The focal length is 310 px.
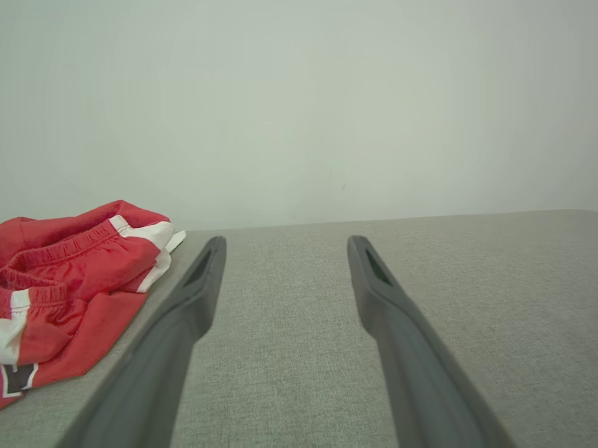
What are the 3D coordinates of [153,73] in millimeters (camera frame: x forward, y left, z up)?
(556, 274, 284)

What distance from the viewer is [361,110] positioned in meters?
0.64

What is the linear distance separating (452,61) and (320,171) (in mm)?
344

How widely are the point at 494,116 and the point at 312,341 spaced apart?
684mm

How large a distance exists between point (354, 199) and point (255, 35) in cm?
39.3

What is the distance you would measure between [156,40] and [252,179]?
0.31m

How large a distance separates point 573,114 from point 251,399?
2.947ft

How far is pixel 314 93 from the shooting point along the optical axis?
609mm

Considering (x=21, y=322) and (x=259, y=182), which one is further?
(x=259, y=182)

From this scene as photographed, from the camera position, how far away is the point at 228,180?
0.65 metres

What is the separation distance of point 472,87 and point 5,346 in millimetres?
812

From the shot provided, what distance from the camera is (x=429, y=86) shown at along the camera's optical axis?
637 mm

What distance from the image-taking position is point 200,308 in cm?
8.1

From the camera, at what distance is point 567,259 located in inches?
14.79

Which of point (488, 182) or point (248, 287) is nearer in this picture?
point (248, 287)

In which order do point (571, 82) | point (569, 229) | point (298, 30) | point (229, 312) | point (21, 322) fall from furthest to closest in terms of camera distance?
1. point (571, 82)
2. point (298, 30)
3. point (569, 229)
4. point (229, 312)
5. point (21, 322)

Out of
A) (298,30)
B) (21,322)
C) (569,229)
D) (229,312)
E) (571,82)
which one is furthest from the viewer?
(571,82)

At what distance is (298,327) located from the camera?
0.865ft

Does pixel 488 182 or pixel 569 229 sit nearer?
pixel 569 229

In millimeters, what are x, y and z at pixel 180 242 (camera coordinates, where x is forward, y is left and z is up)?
(417, 162, -25)

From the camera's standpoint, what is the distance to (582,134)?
72.4 centimetres

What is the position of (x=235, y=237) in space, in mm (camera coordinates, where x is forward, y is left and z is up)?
(437, 90, -19)

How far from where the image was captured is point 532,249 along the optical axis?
0.40m
